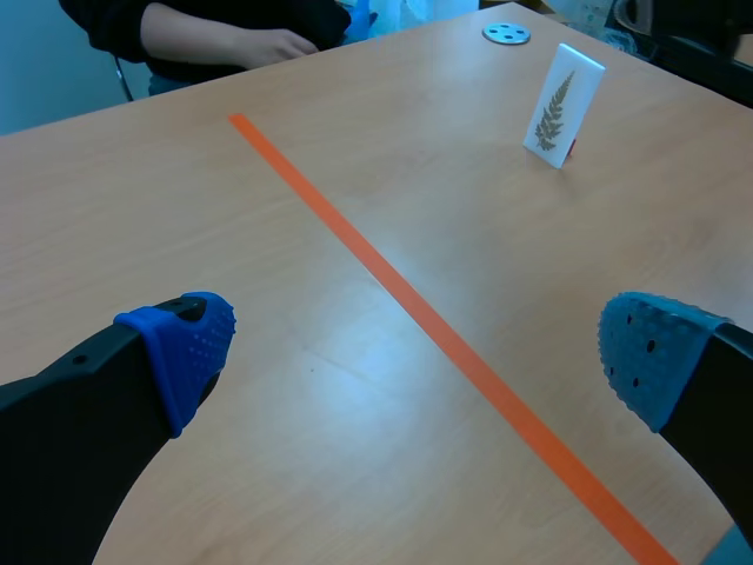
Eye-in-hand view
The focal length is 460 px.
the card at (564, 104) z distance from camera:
478 millimeters.
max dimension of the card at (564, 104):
111 millimeters.
